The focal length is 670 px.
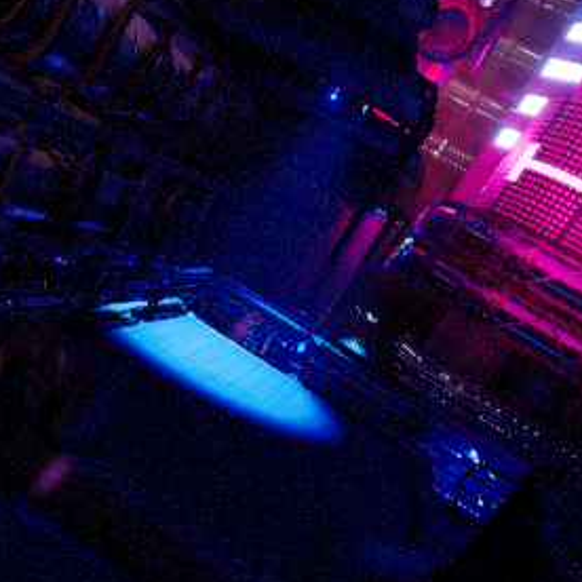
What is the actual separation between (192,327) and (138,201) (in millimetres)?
3079

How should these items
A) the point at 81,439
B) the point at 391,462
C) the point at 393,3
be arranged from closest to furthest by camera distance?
the point at 81,439
the point at 393,3
the point at 391,462

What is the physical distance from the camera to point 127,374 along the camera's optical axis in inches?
402

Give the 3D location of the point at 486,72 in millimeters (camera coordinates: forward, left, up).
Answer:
(67450, -16122, 18420)

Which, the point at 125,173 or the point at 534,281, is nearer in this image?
the point at 125,173

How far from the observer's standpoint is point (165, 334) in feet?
44.7

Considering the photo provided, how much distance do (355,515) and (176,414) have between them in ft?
10.3

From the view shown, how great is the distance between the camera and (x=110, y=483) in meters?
6.81

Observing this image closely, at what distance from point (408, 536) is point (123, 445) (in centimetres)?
523

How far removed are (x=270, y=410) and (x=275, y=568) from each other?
5.71m

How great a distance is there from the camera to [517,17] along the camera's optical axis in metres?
67.2

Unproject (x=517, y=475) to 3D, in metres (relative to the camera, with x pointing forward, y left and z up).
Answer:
(26.93, -8.32, -7.20)

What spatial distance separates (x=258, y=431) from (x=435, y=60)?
38.9 m

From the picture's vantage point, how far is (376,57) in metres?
10.0

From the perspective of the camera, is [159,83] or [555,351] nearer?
[159,83]

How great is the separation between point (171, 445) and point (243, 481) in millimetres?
1116

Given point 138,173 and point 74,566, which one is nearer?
point 74,566

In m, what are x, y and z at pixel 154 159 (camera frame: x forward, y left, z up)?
(14.68, 3.01, 2.73)

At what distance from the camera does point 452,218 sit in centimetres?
3834

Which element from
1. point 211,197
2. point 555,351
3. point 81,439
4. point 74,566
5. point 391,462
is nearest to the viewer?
point 74,566

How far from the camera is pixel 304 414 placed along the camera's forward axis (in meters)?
14.0

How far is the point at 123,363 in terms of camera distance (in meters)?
10.5

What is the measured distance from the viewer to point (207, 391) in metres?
11.7
